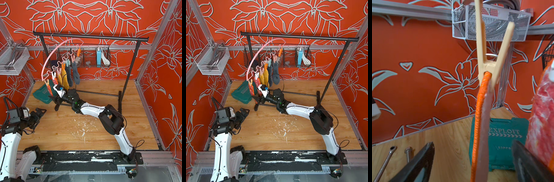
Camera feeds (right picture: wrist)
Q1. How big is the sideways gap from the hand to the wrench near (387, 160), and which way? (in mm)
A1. Compared with the fingertips, the wrench near (387, 160) sits off to the side by 276 millimeters left.

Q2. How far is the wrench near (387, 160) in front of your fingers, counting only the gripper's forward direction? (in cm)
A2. Moving straight along its axis, the tool tip reaches the level of the wrench near (387, 160) after 13.1 centimeters.

